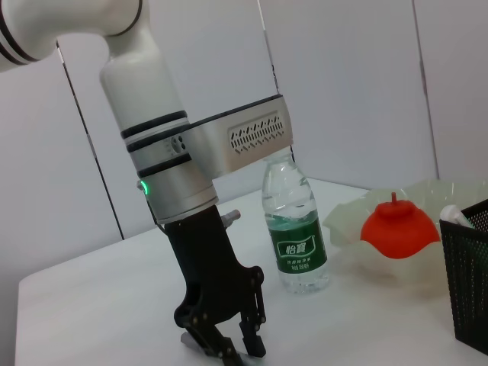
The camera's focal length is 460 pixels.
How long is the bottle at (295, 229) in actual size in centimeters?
about 15.7 cm
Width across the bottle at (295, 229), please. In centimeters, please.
about 5.6 cm
